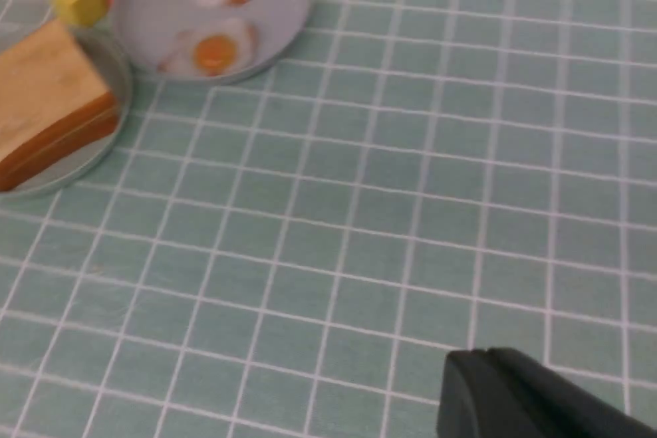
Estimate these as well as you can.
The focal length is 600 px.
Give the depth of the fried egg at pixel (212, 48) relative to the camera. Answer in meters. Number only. 0.552
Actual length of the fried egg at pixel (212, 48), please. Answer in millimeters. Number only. 91
